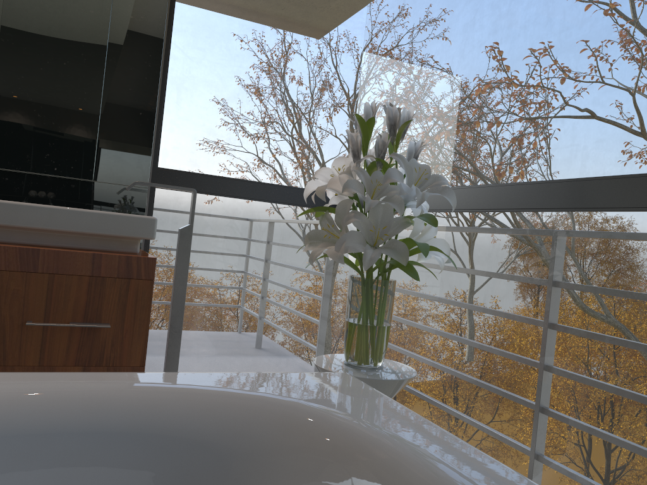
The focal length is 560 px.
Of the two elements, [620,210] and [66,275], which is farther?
[66,275]

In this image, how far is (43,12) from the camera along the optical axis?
89.2 inches

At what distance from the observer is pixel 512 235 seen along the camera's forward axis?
42.8ft

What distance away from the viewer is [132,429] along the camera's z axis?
1052 mm

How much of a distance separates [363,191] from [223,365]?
252 inches

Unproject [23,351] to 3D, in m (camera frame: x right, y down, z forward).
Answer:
(-1.01, 0.39, 1.88)

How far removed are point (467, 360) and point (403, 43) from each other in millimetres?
28581

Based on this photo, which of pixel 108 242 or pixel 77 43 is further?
pixel 77 43

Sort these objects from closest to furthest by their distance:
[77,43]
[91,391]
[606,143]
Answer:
[91,391] < [77,43] < [606,143]

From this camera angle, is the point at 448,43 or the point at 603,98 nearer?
the point at 603,98

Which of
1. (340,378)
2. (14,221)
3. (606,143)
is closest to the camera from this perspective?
(340,378)

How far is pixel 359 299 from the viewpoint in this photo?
1595 millimetres

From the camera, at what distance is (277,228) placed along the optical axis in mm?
5360

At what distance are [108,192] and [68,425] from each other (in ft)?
5.11

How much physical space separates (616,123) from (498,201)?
34.1ft

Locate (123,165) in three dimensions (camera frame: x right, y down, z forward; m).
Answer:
(-0.87, -0.31, 2.43)

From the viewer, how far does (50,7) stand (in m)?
2.28

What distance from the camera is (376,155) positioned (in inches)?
63.4

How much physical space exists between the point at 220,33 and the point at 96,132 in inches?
123

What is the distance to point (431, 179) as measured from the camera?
158cm

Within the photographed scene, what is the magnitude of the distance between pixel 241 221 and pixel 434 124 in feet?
54.1

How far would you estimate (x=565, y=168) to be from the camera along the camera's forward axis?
3.40 m

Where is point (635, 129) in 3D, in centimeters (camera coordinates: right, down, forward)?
(173, -60, 311)
